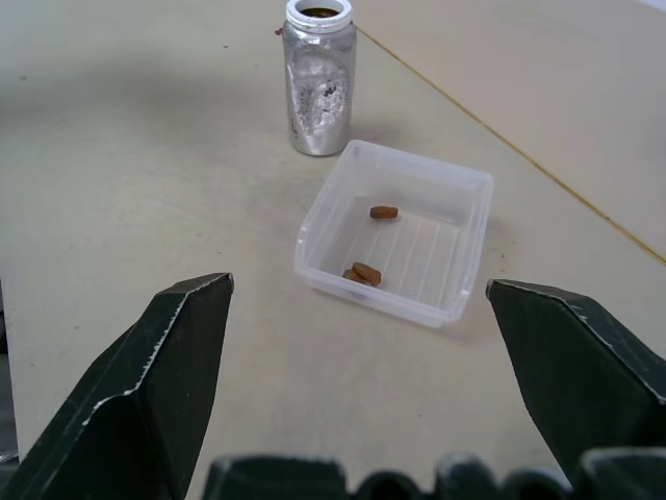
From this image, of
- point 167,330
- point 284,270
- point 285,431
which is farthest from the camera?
point 284,270

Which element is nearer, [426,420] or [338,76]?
[426,420]

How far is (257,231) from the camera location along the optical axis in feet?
0.93

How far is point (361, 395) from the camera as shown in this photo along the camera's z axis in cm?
21.5

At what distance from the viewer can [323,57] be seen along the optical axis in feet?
0.91

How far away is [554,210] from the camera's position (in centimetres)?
29.9

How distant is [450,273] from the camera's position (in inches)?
10.31

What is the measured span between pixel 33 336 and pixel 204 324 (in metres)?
0.20

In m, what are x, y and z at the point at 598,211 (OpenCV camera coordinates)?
(0.197, -0.026, 0.300)

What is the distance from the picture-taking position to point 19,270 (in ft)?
0.83

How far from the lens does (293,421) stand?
0.673ft

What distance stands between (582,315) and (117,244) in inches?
10.71

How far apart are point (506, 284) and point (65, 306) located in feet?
0.81

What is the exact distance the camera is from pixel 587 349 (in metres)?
0.07

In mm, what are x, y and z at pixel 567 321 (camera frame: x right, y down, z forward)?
(42, 13, 73)

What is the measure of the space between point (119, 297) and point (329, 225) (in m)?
0.14

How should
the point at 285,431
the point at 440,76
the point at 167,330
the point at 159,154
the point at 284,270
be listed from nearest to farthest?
the point at 167,330 → the point at 285,431 → the point at 284,270 → the point at 159,154 → the point at 440,76

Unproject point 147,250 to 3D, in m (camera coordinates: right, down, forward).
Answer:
(-0.118, 0.002, 0.270)

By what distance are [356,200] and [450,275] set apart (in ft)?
0.29

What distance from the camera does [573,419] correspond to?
7.2 cm

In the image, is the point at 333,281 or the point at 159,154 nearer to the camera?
the point at 333,281

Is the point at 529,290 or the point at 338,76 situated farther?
the point at 338,76

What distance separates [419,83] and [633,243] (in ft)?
0.75
